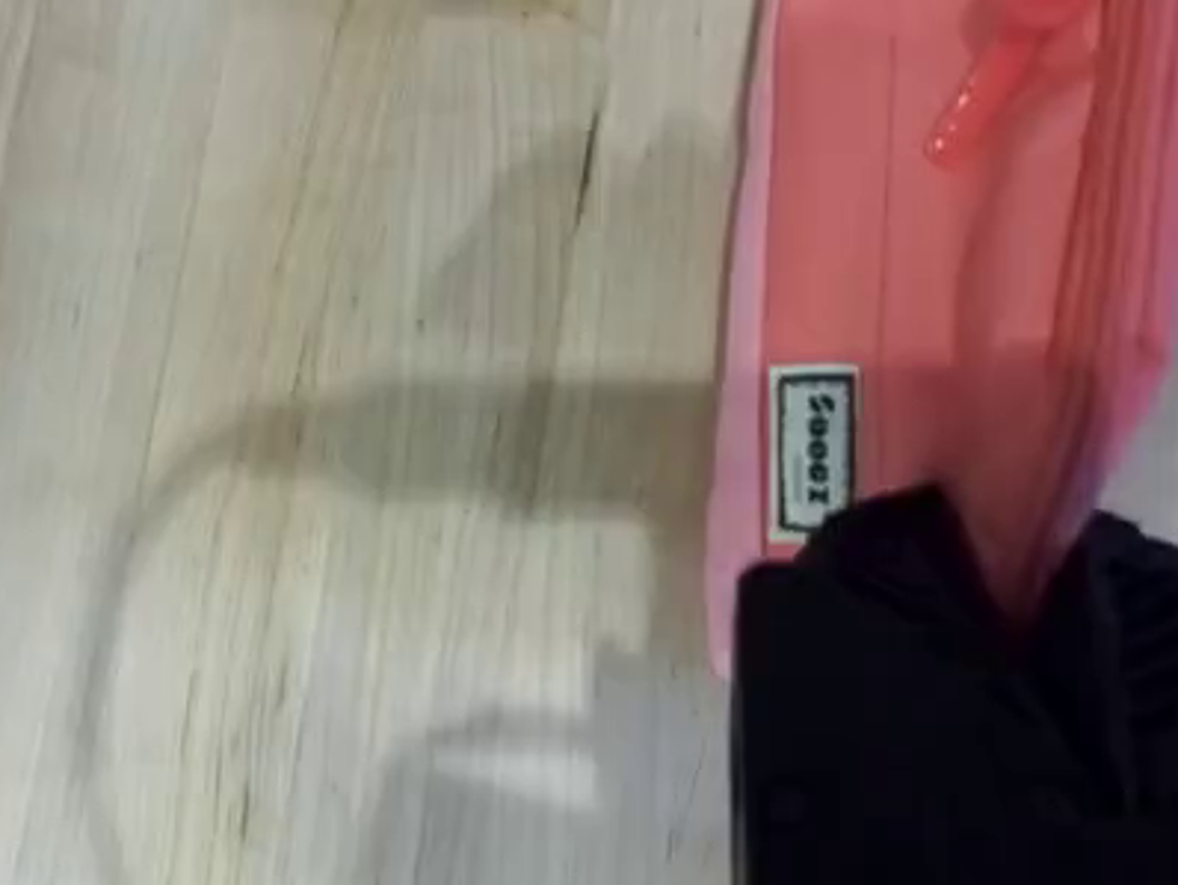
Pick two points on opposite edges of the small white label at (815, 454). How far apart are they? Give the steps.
Real size ~ 1.7 cm
Endpoints: (771, 454), (853, 454)
Size in pixels = 853 - 771 = 82 px
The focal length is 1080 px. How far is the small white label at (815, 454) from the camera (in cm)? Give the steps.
Depth = focal length * real size / size in pixels = 1080 * 1.7 / 82 = 22.4 cm
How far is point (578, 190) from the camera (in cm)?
26.8
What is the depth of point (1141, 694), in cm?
14.3
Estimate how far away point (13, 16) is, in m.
0.26
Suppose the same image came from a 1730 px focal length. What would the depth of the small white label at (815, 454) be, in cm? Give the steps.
Depth = focal length * real size / size in pixels = 1730 * 1.7 / 82 = 35.9 cm
